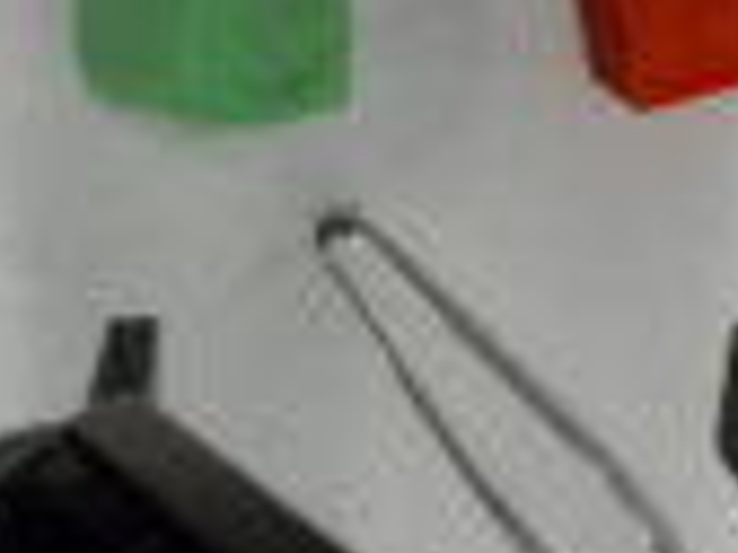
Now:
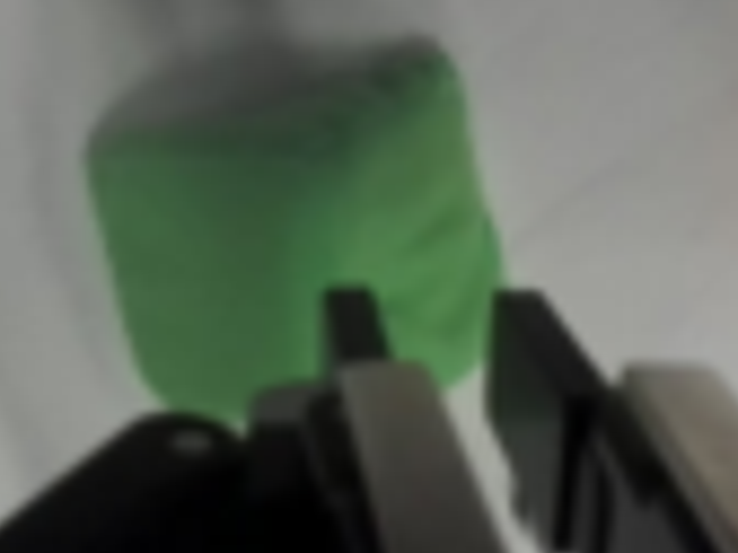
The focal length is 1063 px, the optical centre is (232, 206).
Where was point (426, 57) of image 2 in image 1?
out of view
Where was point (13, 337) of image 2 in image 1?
out of view
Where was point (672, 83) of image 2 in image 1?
out of view
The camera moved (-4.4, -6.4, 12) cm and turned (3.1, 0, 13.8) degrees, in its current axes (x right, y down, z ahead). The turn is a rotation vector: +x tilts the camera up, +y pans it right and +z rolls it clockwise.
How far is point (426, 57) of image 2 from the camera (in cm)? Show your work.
In image 1: out of view, so can't triangulate
Depth by eye ≈ 27.9 cm
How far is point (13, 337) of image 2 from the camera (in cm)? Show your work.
In image 1: out of view, so can't triangulate
Depth by eye ≈ 29.0 cm
